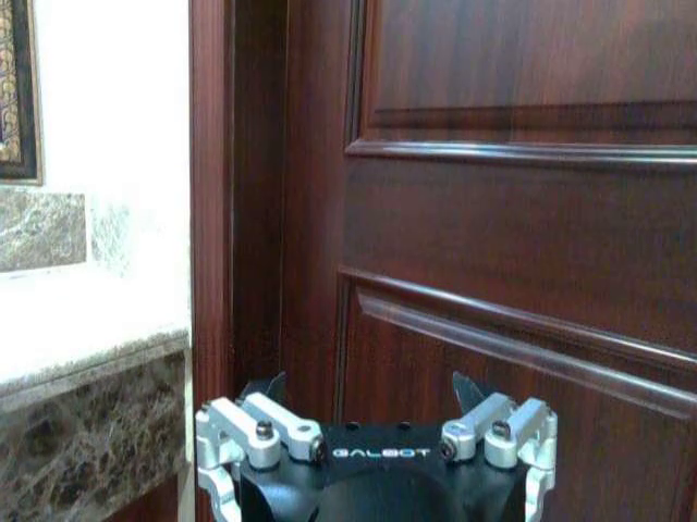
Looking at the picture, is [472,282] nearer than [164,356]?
Yes

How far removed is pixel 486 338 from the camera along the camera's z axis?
1.293ft

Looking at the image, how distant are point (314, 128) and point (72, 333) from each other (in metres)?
0.372

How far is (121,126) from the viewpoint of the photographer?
24.76 inches

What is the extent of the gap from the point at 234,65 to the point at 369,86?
0.573ft

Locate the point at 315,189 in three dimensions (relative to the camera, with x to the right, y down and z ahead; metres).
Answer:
(-0.052, -0.086, 0.510)

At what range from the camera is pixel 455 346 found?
16.29 inches

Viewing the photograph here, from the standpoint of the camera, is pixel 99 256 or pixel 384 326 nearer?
pixel 384 326

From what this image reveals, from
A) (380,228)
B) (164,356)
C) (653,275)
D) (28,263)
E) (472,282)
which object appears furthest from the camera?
(28,263)

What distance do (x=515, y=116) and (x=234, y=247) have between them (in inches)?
14.40

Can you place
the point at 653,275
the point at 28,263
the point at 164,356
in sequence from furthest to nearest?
the point at 28,263 > the point at 164,356 > the point at 653,275

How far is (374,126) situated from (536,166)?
196 millimetres

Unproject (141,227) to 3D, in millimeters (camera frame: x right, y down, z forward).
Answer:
(-350, -52, 585)

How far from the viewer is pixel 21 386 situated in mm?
369

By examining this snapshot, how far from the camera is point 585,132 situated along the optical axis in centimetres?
33.0

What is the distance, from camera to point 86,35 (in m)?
0.681

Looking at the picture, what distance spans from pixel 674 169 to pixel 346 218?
33.8 centimetres

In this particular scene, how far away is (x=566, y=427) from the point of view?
35.4cm

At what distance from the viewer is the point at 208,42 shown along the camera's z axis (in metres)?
0.449

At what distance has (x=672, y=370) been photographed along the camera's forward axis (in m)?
0.305

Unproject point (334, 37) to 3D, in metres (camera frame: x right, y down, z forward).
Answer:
(-0.022, -0.234, 0.471)

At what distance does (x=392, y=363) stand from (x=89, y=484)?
414mm

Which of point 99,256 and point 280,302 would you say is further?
point 99,256
